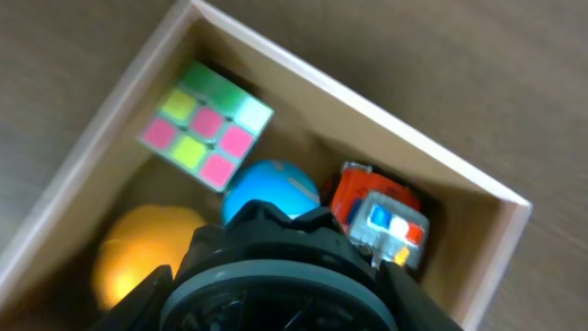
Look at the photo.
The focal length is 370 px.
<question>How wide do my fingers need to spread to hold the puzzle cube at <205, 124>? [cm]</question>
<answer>About 6.2 cm across.</answer>
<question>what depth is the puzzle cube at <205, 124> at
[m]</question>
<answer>Looks like 0.229 m.</answer>
